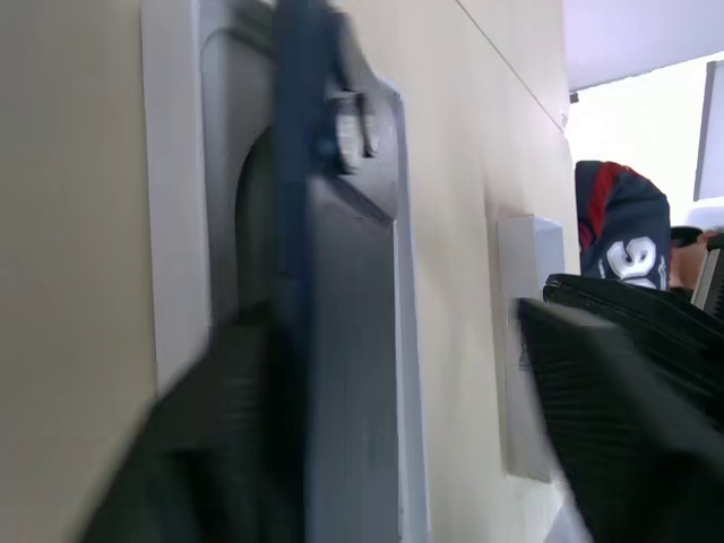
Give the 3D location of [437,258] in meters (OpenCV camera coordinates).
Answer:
(0.039, -0.008, 0.236)

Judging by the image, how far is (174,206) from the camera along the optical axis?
95 millimetres

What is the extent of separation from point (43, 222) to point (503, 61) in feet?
1.201

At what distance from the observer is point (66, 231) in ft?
0.283

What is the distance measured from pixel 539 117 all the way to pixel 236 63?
1.411 feet

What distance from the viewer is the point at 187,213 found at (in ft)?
0.306

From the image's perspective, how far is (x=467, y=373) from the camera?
10.42 inches

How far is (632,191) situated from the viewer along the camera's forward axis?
1037mm

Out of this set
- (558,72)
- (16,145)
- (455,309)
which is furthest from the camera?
(558,72)

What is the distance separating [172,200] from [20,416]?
0.049 m

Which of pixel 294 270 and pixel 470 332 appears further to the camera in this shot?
pixel 470 332

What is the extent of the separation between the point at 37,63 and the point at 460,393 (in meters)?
0.235

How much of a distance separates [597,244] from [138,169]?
1.086m

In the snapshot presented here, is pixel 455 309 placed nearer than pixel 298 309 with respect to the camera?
No

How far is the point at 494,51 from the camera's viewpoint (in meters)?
0.340

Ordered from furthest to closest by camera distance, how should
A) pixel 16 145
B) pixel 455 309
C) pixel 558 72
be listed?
1. pixel 558 72
2. pixel 455 309
3. pixel 16 145

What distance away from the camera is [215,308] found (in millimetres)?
101

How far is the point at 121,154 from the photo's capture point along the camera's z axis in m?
0.095

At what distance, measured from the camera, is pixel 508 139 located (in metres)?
0.360

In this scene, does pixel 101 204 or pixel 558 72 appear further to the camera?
pixel 558 72

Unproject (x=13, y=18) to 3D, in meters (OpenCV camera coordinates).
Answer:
(-0.064, -0.046, 0.080)

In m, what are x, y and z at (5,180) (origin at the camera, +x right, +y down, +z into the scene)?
(-0.064, -0.017, 0.078)

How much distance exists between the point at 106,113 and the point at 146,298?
0.040 metres
